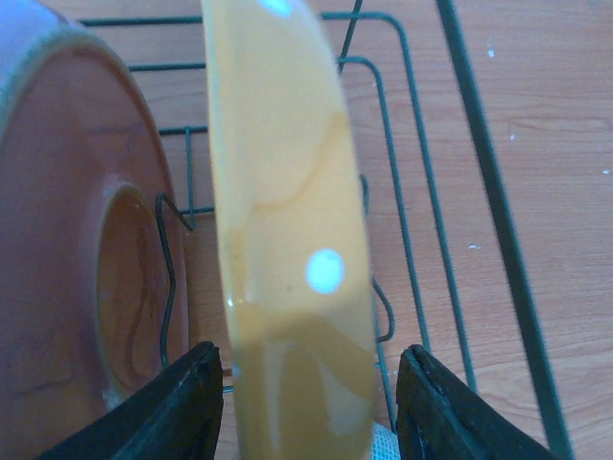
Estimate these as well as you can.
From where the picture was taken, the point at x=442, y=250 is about 260 millimetres away.
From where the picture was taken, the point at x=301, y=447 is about 60 millimetres away.
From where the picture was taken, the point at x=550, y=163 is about 288 millimetres away.
